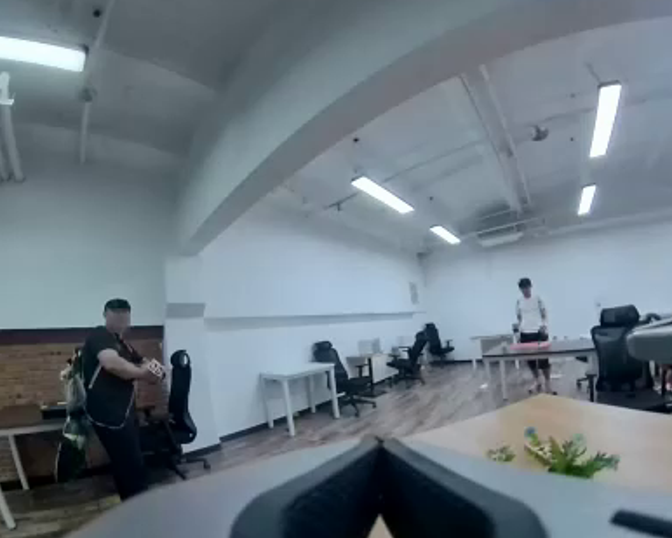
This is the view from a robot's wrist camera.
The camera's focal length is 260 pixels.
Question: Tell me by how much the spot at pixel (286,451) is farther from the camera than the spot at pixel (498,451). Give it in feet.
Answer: 5.9

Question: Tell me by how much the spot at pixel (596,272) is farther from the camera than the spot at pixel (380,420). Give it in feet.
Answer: 3.1

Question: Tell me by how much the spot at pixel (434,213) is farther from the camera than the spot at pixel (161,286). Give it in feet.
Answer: 8.1

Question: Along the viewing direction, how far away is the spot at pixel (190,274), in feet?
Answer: 8.7

